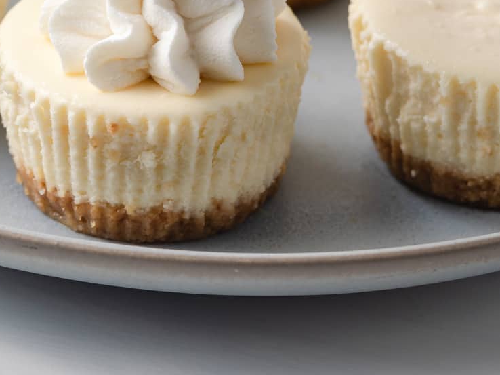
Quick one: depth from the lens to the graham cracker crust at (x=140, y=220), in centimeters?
about 50.0 centimeters
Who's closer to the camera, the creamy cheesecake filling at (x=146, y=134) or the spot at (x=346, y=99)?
the creamy cheesecake filling at (x=146, y=134)
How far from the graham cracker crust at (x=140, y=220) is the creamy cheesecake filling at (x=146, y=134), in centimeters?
about 2.1 centimeters
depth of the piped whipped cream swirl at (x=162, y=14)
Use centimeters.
about 49.1 centimeters
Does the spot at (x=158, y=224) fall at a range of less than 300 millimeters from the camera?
no
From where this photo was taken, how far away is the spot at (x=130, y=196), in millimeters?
about 498 millimeters
